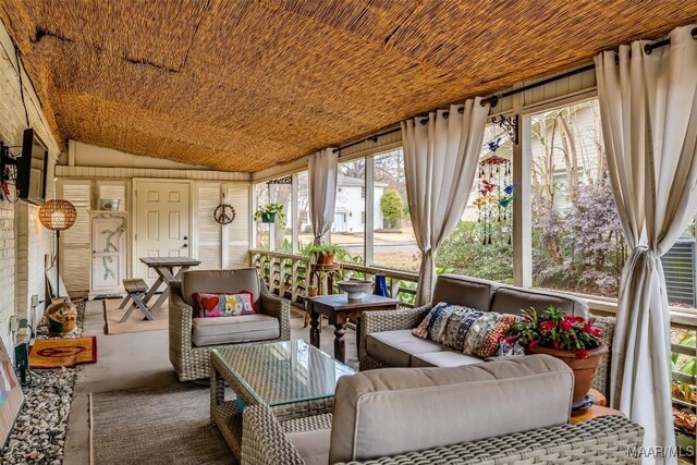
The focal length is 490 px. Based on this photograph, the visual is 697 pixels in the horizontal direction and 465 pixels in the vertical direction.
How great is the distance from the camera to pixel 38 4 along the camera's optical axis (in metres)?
3.45

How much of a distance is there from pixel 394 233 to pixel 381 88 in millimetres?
2081

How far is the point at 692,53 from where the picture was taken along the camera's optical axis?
8.21ft

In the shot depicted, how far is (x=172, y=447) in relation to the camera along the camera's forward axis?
2.80 meters

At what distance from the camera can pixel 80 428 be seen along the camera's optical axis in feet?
10.0

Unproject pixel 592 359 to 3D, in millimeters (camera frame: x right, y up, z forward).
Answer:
(893, -465, 1783)

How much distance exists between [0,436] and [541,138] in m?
3.99

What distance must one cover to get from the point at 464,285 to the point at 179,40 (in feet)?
9.25

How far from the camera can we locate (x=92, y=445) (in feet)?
9.20

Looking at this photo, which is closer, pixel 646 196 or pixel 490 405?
pixel 490 405

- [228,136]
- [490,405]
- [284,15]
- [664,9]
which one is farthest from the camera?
[228,136]

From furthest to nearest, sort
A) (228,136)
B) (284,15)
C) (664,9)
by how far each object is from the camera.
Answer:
1. (228,136)
2. (284,15)
3. (664,9)

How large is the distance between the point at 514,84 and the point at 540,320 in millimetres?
2317

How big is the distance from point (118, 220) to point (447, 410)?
8874 millimetres

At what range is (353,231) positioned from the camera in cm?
670

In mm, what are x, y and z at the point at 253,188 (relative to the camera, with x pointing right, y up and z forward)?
(-1948, 891, 9984)

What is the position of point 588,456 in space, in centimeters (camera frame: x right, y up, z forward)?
(66, -62, 135)

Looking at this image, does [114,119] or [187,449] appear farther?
[114,119]

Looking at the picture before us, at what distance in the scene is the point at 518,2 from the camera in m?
2.45

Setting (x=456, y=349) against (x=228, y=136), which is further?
(x=228, y=136)

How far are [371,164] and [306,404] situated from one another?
12.4 ft

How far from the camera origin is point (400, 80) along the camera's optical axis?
3725mm

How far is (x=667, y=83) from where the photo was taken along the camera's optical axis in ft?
8.54
